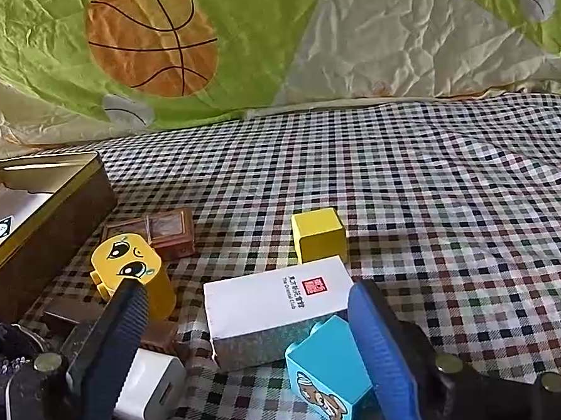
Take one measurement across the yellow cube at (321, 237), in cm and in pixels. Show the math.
Real size ~ 3.1 cm
Opposite edges: (294, 241), (345, 234)
Size in the image = sqrt((345 - 294)**2 + (241 - 234)**2) = 51 px
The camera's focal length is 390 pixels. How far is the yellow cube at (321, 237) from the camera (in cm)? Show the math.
Depth = focal length * real size / size in the image = 390 * 3.1 / 51 = 23.7 cm
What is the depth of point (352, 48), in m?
0.41
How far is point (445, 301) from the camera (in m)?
0.19
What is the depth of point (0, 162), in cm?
40.4
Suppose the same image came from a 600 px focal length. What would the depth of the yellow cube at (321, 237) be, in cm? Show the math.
Depth = focal length * real size / size in the image = 600 * 3.1 / 51 = 36.5 cm
